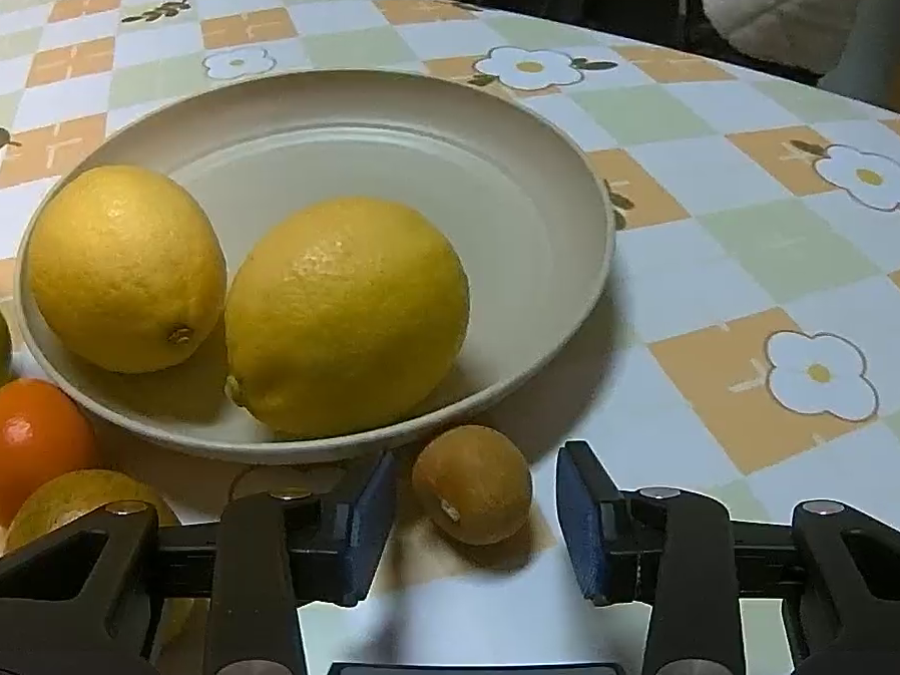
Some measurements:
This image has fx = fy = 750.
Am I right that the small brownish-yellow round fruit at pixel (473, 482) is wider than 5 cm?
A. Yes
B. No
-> B
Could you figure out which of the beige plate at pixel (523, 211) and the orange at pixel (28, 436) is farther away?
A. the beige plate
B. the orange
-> A
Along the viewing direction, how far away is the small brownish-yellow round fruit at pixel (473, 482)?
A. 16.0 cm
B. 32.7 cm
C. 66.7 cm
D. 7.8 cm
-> A
